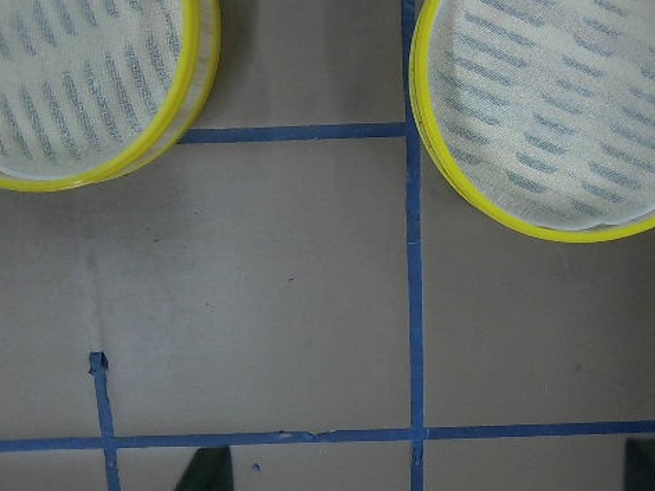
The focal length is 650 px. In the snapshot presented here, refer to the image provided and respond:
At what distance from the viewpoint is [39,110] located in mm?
449

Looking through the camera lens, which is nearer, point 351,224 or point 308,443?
point 351,224

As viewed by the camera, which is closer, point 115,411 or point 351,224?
point 351,224

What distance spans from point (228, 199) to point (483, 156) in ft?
0.616

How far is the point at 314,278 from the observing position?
0.491 meters

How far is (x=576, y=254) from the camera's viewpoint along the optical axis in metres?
0.472

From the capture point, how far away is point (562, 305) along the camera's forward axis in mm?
481

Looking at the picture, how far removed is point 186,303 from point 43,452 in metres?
0.175

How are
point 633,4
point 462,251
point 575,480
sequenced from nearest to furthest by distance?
point 633,4, point 462,251, point 575,480

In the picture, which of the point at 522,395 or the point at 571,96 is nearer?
the point at 571,96

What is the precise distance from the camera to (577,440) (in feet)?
1.651

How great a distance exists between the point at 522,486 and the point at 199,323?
288mm

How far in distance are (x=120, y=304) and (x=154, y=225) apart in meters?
0.068

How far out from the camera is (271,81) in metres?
0.461

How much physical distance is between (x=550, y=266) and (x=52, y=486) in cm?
43.4

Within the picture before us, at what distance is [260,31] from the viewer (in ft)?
1.488

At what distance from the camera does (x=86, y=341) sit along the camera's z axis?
20.28 inches

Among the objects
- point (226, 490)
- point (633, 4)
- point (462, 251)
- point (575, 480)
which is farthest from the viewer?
point (575, 480)

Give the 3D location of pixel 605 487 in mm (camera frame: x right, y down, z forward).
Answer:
(224, 195, 511)

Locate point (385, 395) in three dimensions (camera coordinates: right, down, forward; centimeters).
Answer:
(4.5, 11.8, 50.7)

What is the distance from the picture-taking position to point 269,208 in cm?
48.1

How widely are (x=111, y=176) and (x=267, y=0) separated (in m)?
0.161

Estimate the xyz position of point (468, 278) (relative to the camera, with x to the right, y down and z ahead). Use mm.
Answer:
(106, 25, 482)
